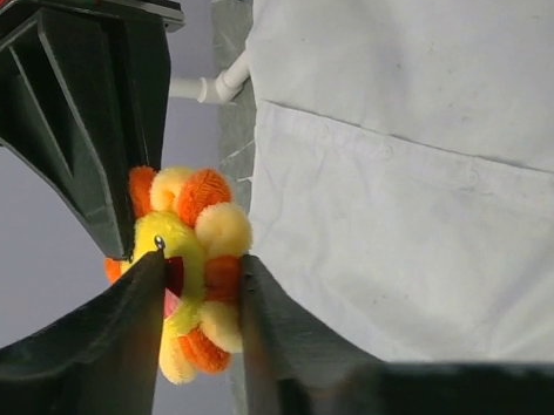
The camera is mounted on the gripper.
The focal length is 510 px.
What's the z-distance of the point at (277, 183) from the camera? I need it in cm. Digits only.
60.0

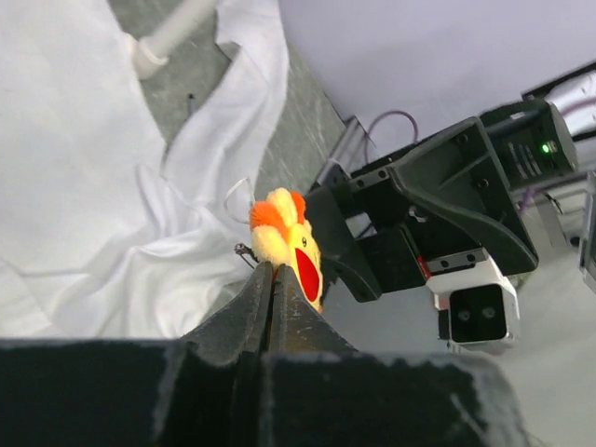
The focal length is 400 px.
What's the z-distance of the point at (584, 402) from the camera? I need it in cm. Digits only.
157.3

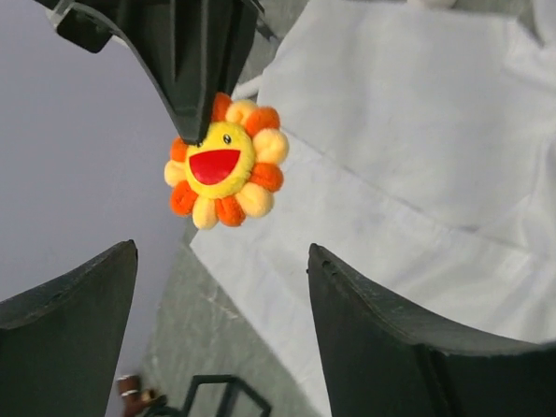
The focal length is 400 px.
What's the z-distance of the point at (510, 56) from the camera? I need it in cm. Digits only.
39.6

